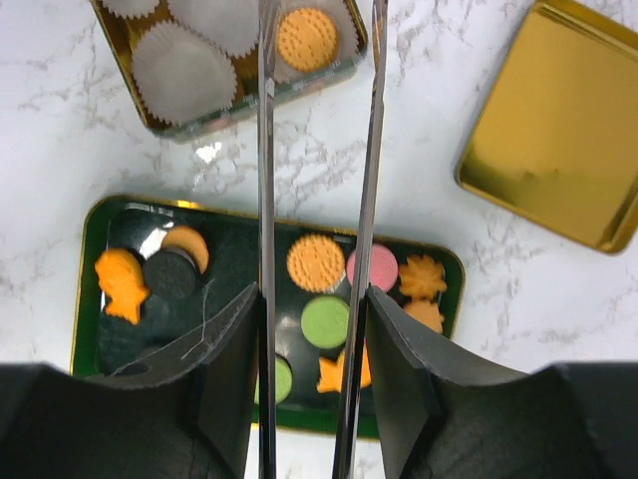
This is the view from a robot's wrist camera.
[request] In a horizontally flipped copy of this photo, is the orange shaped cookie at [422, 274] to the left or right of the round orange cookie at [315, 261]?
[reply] Left.
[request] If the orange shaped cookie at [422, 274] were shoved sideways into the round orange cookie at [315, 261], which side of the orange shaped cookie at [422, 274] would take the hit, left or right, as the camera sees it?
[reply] Left.
